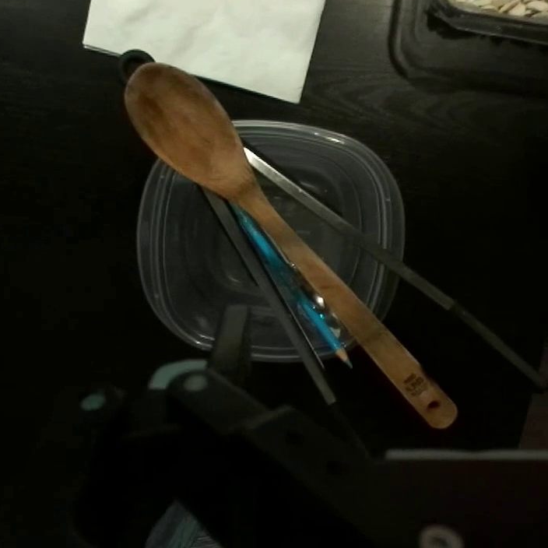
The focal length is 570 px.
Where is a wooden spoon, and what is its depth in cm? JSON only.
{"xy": [177, 114], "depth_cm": 32.8}
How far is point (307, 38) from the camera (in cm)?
42.5
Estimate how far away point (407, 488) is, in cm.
7.9
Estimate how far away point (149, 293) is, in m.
0.382
